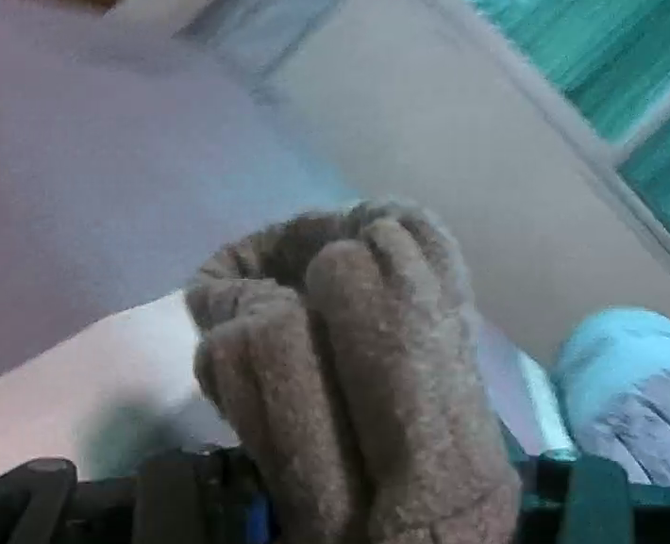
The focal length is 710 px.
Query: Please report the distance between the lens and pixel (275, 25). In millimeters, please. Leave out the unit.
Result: 1595
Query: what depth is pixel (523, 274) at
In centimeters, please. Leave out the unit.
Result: 178.4
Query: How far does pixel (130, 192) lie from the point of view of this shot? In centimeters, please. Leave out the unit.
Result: 48.7
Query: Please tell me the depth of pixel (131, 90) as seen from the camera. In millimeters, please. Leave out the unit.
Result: 658
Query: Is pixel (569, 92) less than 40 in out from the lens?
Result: No
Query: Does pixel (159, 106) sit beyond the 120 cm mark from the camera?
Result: No
